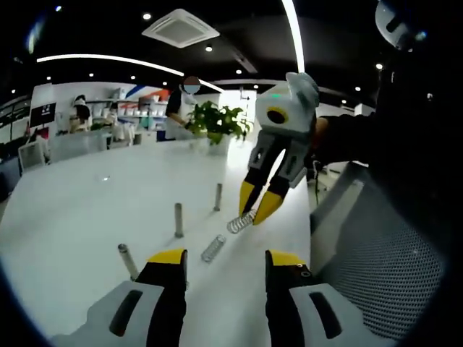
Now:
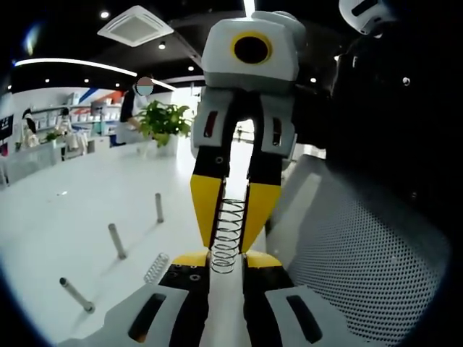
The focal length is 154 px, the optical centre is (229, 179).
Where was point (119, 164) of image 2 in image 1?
[171, 157]
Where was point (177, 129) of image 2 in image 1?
[230, 130]
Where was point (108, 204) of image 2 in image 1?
[163, 190]
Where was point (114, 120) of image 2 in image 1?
[161, 116]
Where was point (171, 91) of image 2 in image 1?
[219, 93]
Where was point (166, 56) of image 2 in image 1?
[213, 58]
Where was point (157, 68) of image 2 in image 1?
[204, 69]
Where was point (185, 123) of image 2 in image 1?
[238, 125]
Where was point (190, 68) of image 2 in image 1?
[238, 71]
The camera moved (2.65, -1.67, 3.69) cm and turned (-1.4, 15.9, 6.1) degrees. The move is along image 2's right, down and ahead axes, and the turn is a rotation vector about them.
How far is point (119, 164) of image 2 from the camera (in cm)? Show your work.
Match in image 1: (171, 157)
Lens distortion: too large to triangulate
Estimated depth ≈ 60.7 cm
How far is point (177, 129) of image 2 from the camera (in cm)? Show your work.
Match in image 1: (230, 130)
Lens distortion: small
With the camera's turn undone = (230, 130) rotated by (1.4, -15.9, -6.1) degrees = (180, 126)
Shift in x = 180 − 177 = 3 px, too small to triangulate
Estimated depth ≈ 79.3 cm
